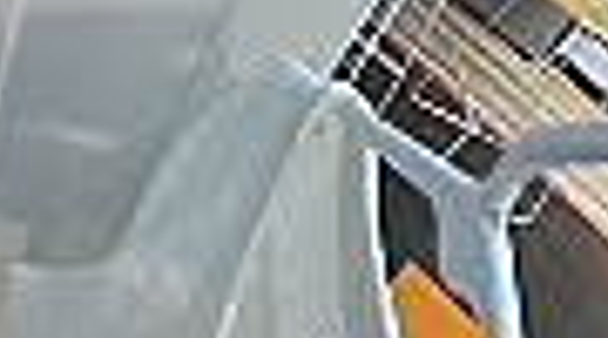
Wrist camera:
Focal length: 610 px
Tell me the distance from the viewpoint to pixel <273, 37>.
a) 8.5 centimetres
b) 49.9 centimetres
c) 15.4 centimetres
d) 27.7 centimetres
b) 49.9 centimetres
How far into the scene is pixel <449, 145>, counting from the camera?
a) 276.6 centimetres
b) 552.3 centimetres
a) 276.6 centimetres
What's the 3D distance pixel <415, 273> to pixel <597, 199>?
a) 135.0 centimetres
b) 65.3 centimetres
a) 135.0 centimetres
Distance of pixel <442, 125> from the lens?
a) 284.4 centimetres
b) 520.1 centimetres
a) 284.4 centimetres
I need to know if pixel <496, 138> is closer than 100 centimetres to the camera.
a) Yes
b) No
b) No
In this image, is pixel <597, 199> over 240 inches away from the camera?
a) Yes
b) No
b) No
